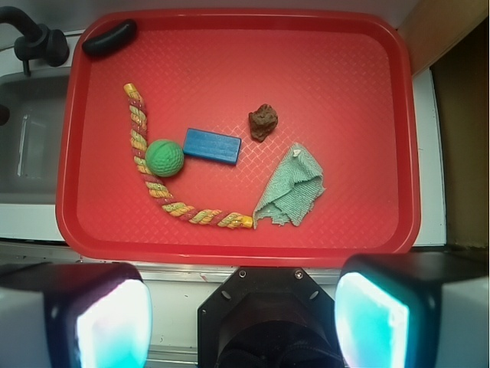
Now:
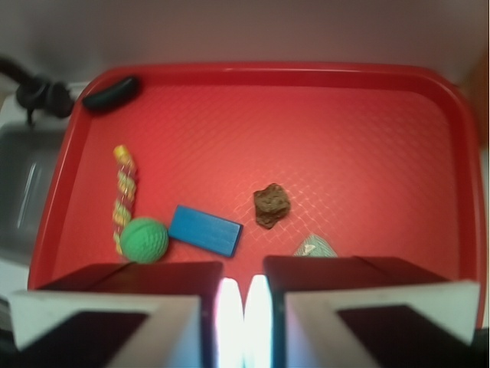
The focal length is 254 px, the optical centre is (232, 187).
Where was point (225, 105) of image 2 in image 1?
[216, 46]
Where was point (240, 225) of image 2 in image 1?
[240, 140]
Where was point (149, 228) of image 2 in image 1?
[170, 144]
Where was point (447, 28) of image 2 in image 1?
out of view
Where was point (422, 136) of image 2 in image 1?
[369, 67]
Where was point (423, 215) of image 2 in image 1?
[370, 125]
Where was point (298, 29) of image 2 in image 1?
out of view
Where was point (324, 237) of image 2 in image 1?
[302, 144]
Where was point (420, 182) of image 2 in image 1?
[368, 101]
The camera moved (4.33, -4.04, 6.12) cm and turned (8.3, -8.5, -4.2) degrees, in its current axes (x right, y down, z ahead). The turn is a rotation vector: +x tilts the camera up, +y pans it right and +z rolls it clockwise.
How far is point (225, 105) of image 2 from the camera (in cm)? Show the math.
In image 1: (216, 46)
Lens distortion: small
Corrected for the turn = (216, 46) rotated by (-8.3, 8.5, 4.2) degrees = (262, 91)
Disparity in x = 262 − 225 = 37 px
Pixels from centre = 262 − 232 = 30 px
Depth = (focal length × move right − pixels from centre × move ahead) ÷ disparity = (254 × 4.33 − 30 × 6.12) ÷ 37 = (1099.82 − 183.6) ÷ 37 = 916.22 ÷ 37 = 24.8 cm
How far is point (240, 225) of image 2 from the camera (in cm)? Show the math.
In image 1: (240, 140)
Lens distortion: small
Corrected for the turn = (240, 140) rotated by (-8.3, 8.5, 4.2) degrees = (280, 179)
Disparity in y = 179 − 225 = -46 px
Pixels from centre = 179 − 187 = -8 px
Depth = (focal length × move down − pixels from centre × move ahead) ÷ disparity = (254 × (-4.04) − (-8) × 6.12) ÷ (-46) = (-1026.16 − (-48.96)) ÷ (-46) = -977.2 ÷ (-46) = 21.2 cm
